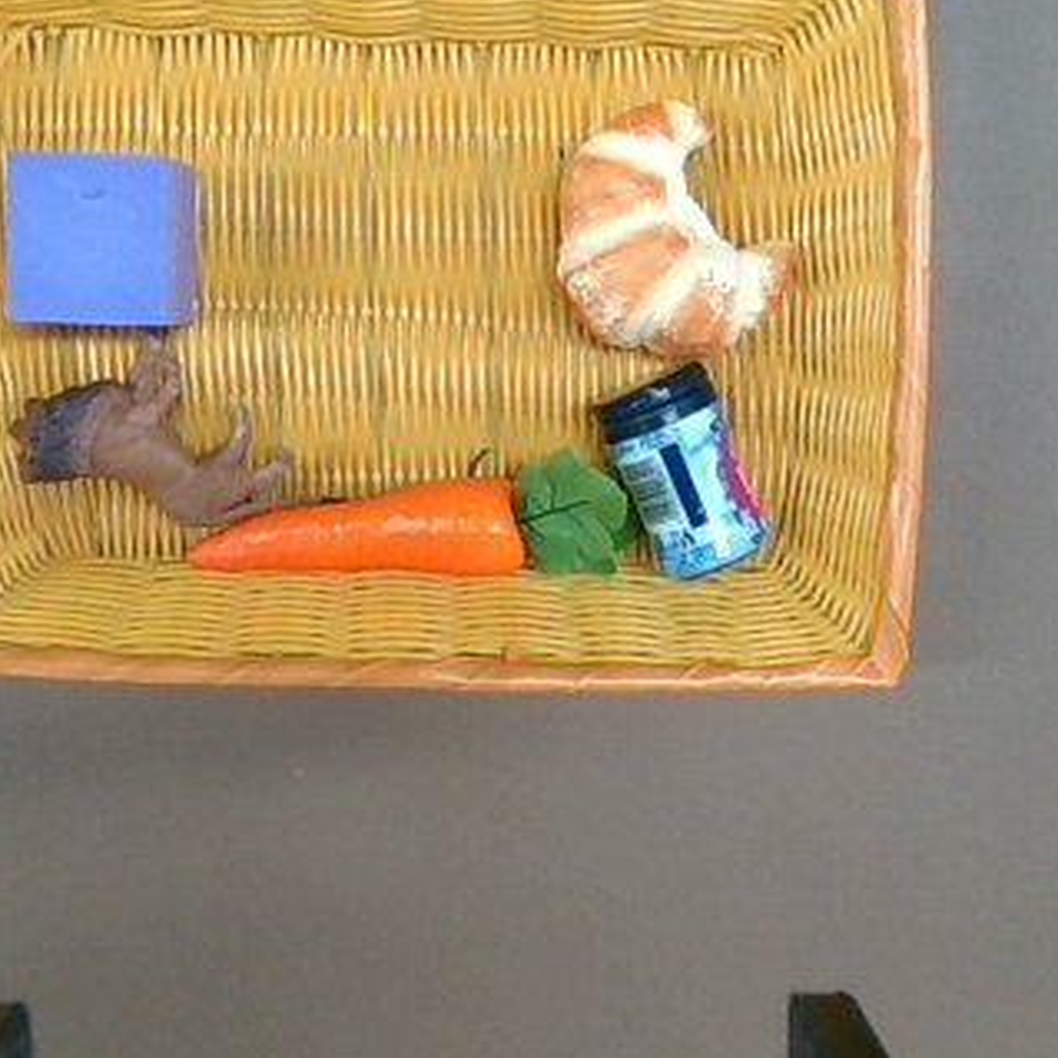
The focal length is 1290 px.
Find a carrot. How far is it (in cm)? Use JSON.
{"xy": [452, 525], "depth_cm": 51.4}
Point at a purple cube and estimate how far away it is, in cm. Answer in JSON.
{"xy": [101, 220], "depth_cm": 46.8}
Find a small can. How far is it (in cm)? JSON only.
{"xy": [668, 429], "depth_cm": 49.6}
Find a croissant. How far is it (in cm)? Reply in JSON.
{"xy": [651, 276], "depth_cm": 48.8}
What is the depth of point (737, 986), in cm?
58.7
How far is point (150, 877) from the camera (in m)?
0.581
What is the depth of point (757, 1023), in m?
0.590
